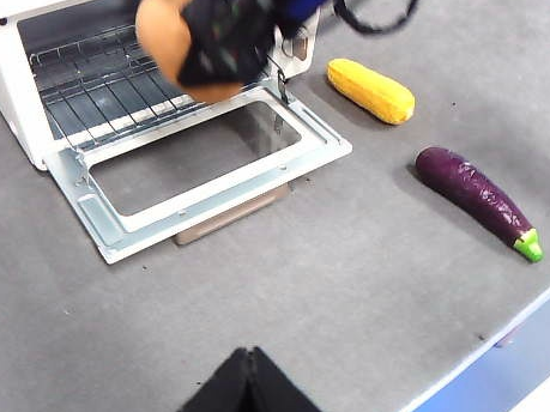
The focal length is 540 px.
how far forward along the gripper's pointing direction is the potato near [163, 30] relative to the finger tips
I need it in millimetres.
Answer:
346
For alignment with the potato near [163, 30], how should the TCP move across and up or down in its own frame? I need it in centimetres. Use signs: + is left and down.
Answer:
(6.5, -8.6)
